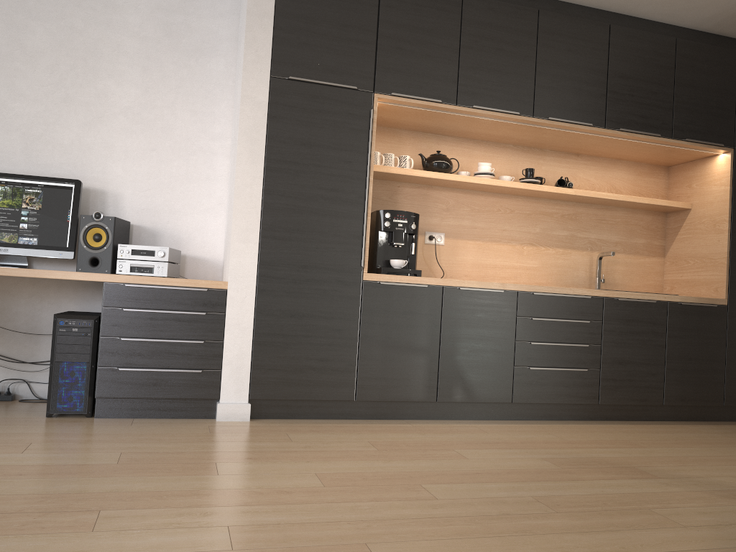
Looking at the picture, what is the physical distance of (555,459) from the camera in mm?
2998

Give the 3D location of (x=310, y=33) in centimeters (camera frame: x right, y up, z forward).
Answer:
(-33, 137, 360)

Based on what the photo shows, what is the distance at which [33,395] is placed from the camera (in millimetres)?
3698

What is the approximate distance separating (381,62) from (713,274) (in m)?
2.78

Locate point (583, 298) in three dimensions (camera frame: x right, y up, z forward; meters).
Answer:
(1.38, -0.14, 4.07)

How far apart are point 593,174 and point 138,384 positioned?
351 cm

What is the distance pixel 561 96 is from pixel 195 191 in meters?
2.39

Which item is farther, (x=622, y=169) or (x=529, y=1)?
(x=622, y=169)

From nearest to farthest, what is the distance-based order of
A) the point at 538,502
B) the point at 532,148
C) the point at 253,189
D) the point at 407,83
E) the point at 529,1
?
the point at 538,502, the point at 253,189, the point at 407,83, the point at 529,1, the point at 532,148

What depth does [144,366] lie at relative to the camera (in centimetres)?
333

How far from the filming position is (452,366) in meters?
3.81

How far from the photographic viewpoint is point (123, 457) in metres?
2.58

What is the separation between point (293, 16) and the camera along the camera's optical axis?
3.58m

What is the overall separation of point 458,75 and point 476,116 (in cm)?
28

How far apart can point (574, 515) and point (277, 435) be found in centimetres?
151

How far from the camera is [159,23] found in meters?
3.95

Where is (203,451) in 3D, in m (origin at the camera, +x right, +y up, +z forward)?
(-0.71, -0.76, 2.75)

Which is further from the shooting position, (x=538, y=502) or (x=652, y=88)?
(x=652, y=88)

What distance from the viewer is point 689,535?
2.07m

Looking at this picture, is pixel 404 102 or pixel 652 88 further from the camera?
pixel 652 88

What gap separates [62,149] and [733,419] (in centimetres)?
475

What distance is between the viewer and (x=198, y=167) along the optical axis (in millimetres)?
3995

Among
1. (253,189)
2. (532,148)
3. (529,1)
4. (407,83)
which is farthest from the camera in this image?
(532,148)
